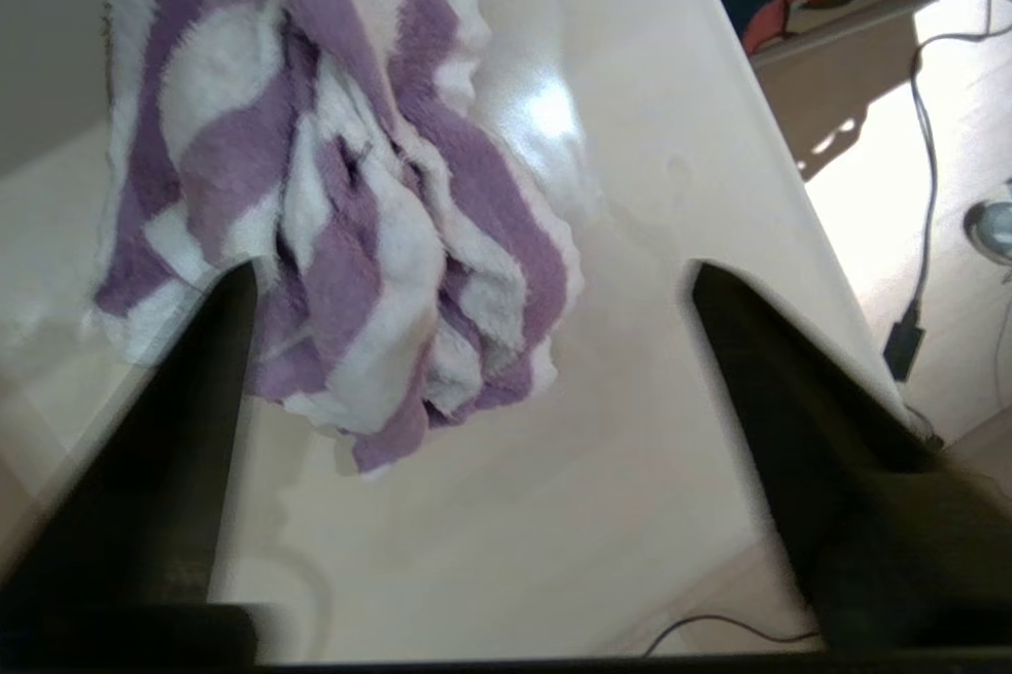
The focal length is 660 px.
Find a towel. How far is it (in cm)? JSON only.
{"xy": [304, 157], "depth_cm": 19.8}
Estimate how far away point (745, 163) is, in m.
0.309
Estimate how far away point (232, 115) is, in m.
0.194
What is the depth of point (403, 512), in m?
0.306
